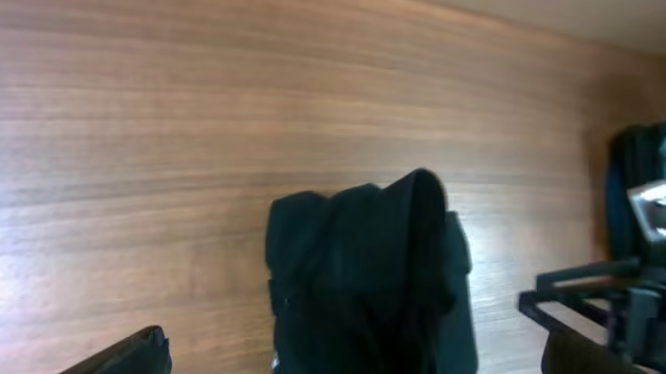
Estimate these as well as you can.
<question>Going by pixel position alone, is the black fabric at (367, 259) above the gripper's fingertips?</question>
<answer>yes</answer>
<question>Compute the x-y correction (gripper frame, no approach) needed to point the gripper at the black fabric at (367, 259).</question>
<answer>right 0.007 m / down 0.120 m</answer>
